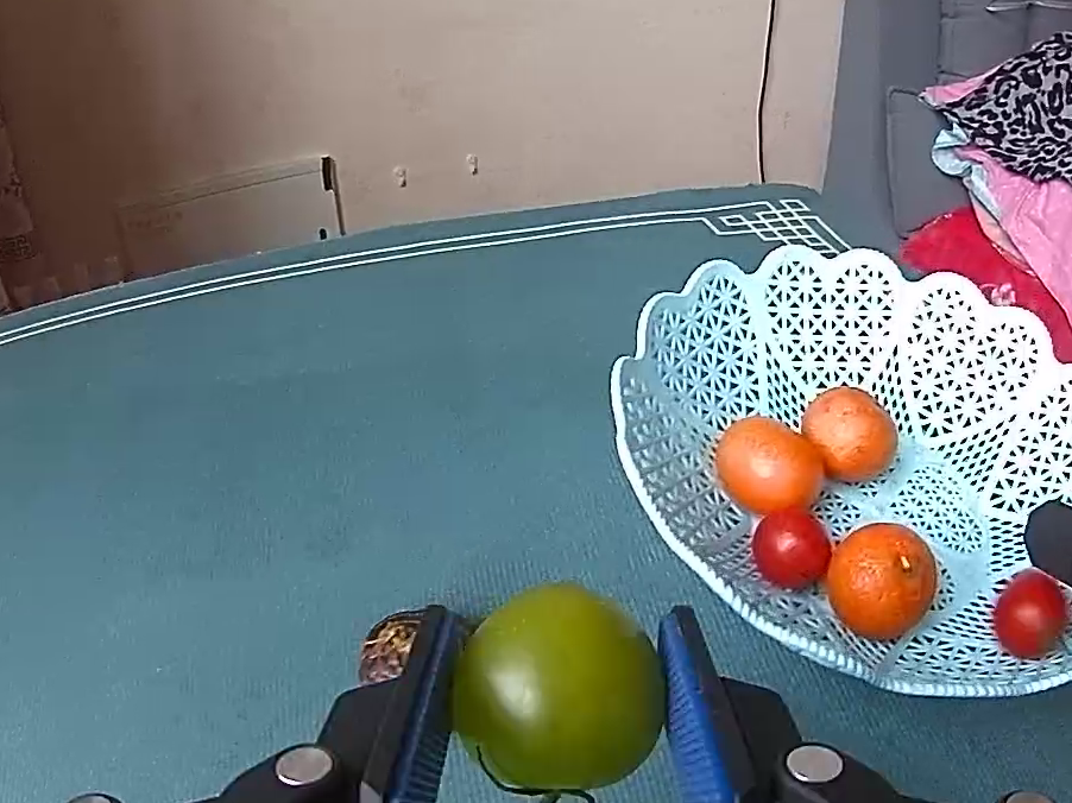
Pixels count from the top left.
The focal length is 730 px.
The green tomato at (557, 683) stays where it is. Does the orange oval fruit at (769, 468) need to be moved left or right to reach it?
left
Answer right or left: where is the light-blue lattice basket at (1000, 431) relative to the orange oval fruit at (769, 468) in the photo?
right
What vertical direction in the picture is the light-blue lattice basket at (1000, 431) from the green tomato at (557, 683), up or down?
up
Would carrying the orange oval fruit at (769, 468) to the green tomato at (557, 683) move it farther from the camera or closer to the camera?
closer
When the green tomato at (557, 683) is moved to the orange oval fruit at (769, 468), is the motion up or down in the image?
up
